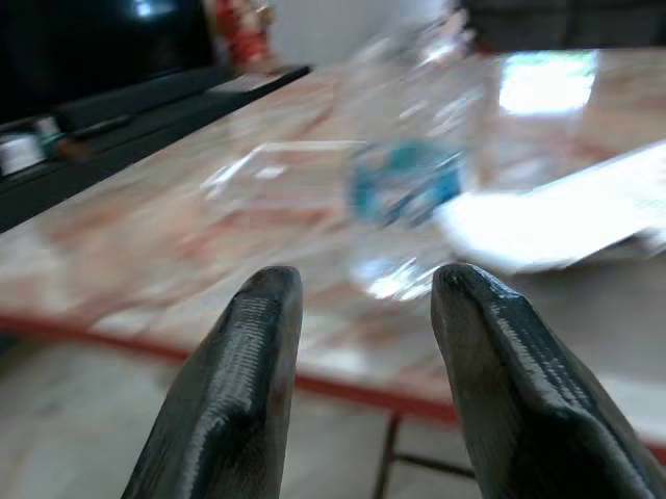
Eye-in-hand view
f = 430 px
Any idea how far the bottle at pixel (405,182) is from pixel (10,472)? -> ~117.6 cm.
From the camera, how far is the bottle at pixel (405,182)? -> ~19.0 cm.
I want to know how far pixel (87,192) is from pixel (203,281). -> ~23.7 cm.
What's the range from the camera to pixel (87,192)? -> ~42.0 cm.
